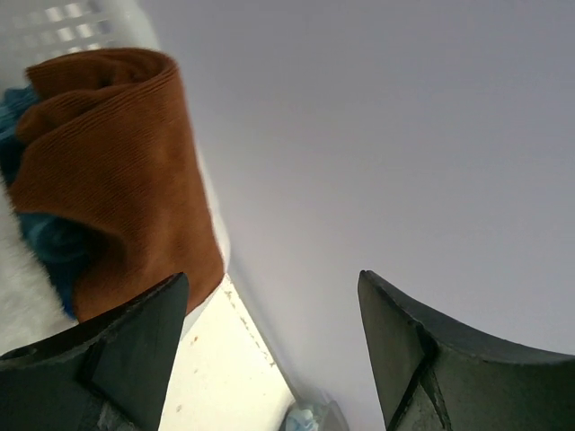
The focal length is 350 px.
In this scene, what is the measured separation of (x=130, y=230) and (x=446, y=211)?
215 millimetres

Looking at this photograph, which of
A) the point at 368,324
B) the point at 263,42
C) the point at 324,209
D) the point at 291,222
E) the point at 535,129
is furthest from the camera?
the point at 291,222

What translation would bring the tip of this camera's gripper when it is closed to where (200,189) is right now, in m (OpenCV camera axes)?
(-0.044, -0.041, 0.047)

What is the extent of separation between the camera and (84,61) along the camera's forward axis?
6.23 inches

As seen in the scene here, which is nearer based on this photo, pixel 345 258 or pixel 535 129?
pixel 535 129

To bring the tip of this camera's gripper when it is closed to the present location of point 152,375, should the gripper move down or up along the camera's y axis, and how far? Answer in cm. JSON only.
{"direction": "down", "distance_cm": 2.4}

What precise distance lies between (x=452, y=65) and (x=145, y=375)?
204mm

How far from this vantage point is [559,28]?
160 mm

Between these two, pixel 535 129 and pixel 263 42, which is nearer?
pixel 535 129

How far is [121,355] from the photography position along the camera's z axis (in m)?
0.09

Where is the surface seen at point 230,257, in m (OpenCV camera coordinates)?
(-0.083, 0.051, 0.465)

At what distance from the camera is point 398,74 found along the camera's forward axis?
206 millimetres

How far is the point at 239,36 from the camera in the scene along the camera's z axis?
0.773 ft

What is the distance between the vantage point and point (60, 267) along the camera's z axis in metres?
0.17

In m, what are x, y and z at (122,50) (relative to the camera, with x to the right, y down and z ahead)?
(-0.083, -0.081, 0.167)

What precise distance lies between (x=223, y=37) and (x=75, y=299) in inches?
7.46

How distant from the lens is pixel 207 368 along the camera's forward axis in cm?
47.4

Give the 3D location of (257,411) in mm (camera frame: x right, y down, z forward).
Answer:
(-64, 346, 623)

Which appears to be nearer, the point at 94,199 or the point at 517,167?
the point at 94,199

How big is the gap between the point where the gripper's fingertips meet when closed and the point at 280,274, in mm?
298

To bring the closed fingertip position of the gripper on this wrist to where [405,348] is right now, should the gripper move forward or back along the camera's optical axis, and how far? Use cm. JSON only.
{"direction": "back", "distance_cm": 5.6}

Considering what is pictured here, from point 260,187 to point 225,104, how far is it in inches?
3.40

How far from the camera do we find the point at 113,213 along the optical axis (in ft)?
0.50

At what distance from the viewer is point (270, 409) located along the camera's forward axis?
26.48 inches

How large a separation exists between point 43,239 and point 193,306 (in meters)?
0.10

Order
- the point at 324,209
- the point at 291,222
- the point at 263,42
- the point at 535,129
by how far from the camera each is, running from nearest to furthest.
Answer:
the point at 535,129
the point at 263,42
the point at 324,209
the point at 291,222

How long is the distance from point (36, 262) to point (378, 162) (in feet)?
0.70
